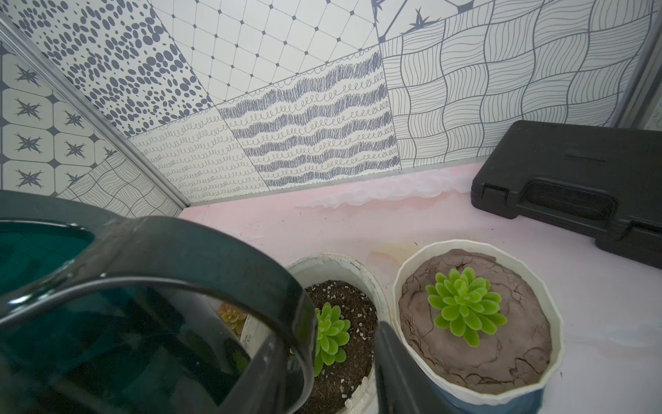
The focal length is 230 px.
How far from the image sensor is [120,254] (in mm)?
69

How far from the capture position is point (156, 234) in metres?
0.075

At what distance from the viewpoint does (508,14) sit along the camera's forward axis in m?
0.366

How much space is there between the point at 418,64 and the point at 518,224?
1.035ft

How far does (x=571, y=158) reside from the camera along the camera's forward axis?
354 millimetres

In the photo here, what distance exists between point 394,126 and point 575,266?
1.217 ft

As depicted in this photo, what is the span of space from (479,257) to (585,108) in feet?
1.380

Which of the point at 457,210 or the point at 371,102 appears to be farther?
the point at 371,102

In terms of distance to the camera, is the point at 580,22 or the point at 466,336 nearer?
the point at 466,336

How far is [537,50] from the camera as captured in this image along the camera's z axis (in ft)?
1.272

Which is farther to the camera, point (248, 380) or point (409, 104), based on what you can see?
point (409, 104)

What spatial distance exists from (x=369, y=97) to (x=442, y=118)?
0.161 meters

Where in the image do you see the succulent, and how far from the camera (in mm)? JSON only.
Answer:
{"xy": [465, 309], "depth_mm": 216}

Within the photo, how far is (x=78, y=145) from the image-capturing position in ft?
2.114

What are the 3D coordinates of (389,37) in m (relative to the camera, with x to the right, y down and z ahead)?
(0.111, -0.276, 0.416)

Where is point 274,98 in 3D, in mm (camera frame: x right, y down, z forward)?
(-124, -224, 538)

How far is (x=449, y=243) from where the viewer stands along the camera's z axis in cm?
27.1

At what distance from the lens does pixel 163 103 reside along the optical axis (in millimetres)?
610
